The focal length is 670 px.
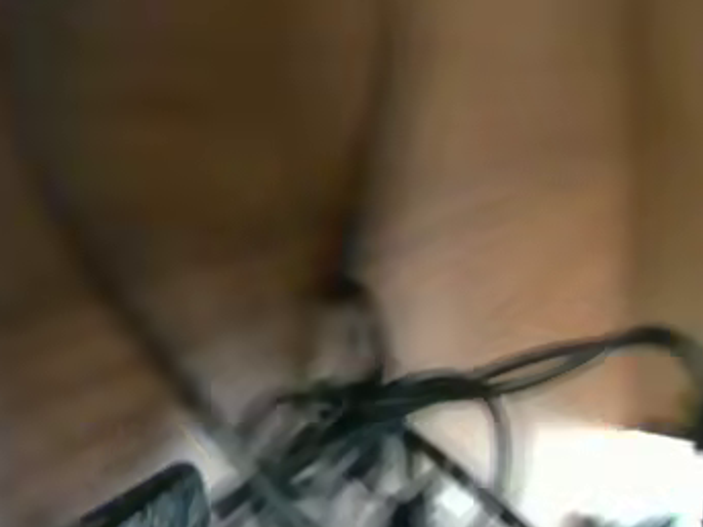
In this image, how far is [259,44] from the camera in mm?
180

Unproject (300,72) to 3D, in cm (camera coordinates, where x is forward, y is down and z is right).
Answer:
(19.5, -5.4, -1.4)

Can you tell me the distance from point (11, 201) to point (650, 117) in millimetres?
784

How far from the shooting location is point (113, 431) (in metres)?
0.150

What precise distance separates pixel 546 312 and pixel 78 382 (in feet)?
1.105

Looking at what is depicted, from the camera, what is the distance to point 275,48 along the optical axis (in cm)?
18.5

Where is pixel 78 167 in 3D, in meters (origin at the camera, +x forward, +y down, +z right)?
(0.140, -0.019, -0.052)

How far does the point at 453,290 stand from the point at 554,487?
26.4cm

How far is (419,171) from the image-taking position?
0.854ft

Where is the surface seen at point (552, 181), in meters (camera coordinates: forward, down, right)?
(0.420, -0.054, 0.131)

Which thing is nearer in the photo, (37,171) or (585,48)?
(37,171)

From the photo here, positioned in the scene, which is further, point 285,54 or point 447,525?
point 447,525

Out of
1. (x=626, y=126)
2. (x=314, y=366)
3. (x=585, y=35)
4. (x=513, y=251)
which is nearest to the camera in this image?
(x=314, y=366)

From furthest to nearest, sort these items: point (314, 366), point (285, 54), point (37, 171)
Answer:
1. point (314, 366)
2. point (285, 54)
3. point (37, 171)

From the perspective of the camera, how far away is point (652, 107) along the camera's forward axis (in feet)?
2.548

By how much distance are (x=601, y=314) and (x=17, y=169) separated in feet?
1.812

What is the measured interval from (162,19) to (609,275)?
54.6cm

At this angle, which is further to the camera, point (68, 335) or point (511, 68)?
point (511, 68)

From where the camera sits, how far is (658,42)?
2.478ft

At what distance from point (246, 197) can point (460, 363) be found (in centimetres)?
16.3

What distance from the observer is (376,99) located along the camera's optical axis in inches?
9.06

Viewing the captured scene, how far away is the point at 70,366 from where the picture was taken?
0.464 feet

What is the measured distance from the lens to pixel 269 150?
18.6cm
